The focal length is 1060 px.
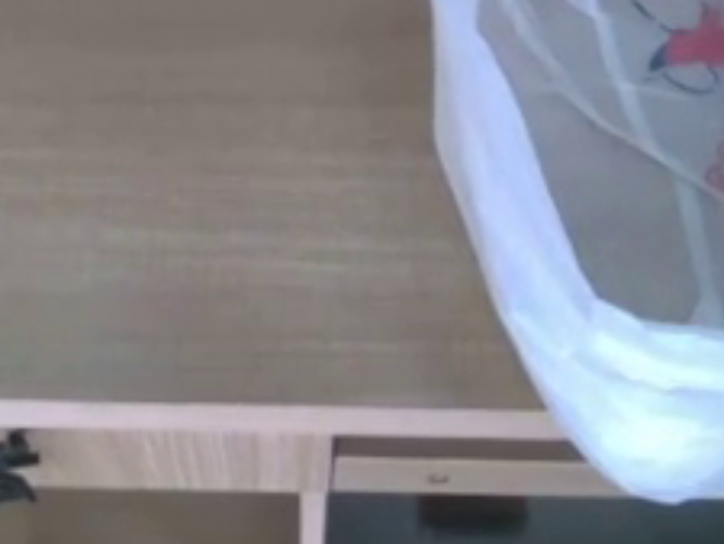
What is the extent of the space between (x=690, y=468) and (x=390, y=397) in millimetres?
121

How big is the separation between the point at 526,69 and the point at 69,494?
68.3 centimetres

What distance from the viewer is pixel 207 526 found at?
103.3cm

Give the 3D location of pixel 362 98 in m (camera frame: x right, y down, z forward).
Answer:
(-0.002, -0.088, 0.545)

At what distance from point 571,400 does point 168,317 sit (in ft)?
0.576

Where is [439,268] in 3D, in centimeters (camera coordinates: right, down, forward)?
(3.4, -0.1, 49.4)

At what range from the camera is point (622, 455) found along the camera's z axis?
0.412m

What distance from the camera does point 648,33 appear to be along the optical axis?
0.577 metres

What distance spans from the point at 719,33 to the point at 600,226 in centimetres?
14.1

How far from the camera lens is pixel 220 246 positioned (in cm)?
49.1

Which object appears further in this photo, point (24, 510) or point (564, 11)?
point (24, 510)

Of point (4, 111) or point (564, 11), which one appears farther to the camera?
point (564, 11)

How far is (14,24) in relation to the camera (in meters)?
0.556

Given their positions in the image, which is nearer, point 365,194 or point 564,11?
point 365,194

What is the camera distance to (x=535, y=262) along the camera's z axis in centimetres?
38.9

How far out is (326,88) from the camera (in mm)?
548

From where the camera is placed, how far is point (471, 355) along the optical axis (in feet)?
1.546
